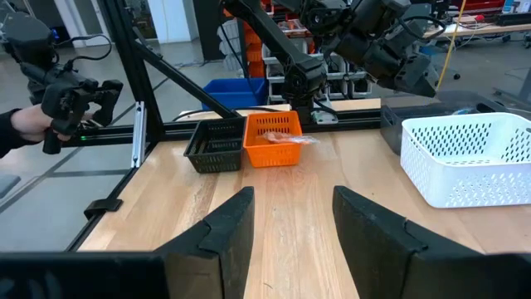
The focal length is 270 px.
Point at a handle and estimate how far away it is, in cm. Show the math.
Pixel: (52, 142)
Edge pixels: (52, 129), (52, 154)
Size in pixels = 154 − 129 = 25 px
True size ≈ 4.1 cm
Distance from the camera = focal length × true size ÷ size in pixels = 270 × 4.1 ÷ 25 = 44.3 cm
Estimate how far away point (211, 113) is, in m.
0.759
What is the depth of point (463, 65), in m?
3.354
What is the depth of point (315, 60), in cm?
58.1
